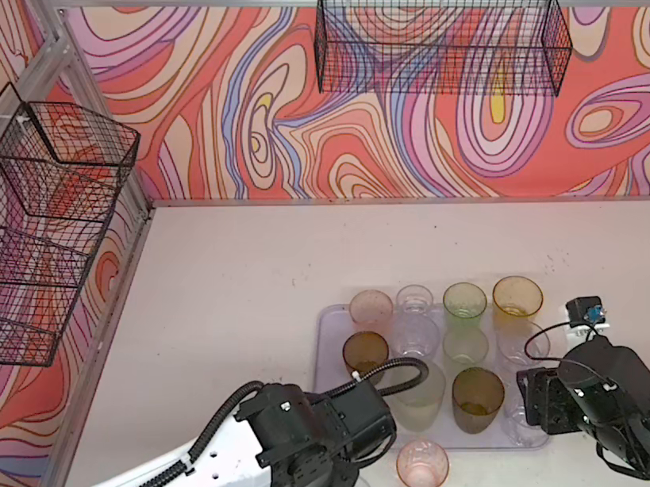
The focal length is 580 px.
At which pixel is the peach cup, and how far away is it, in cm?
(372, 309), 99.2 cm
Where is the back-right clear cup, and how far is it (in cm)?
(514, 332), 99.2 cm
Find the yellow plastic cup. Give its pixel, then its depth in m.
(517, 301), 1.024 m
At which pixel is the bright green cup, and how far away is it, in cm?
(464, 302), 103.1 cm
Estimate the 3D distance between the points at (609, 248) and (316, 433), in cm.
82.1
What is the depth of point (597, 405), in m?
0.522
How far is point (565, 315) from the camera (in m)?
0.645
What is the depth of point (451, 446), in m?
0.900
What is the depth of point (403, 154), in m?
1.189
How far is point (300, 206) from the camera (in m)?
1.254
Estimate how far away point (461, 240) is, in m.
1.168
